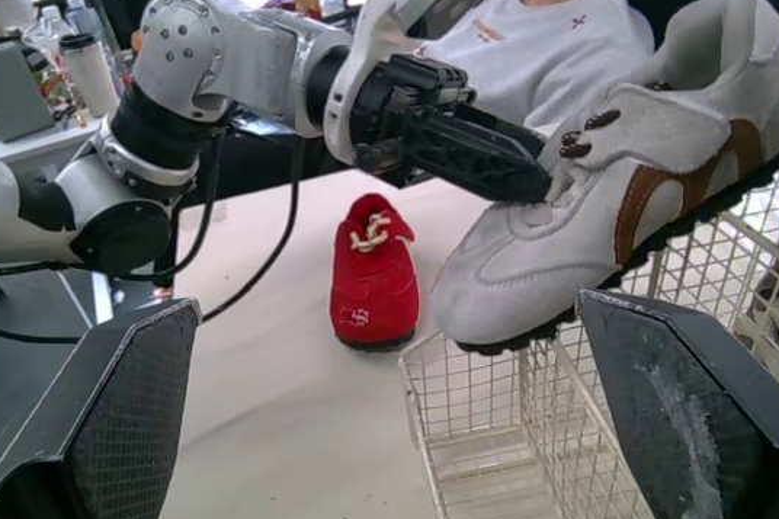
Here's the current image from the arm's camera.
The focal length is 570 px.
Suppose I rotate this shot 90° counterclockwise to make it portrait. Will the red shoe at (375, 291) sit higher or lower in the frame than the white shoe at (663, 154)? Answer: lower
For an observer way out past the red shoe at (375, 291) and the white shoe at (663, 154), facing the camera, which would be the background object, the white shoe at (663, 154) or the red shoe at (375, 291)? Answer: the white shoe
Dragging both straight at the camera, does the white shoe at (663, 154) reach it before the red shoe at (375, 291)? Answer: yes
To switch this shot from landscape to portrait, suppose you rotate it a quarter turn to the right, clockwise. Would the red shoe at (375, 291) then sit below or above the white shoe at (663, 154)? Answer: above
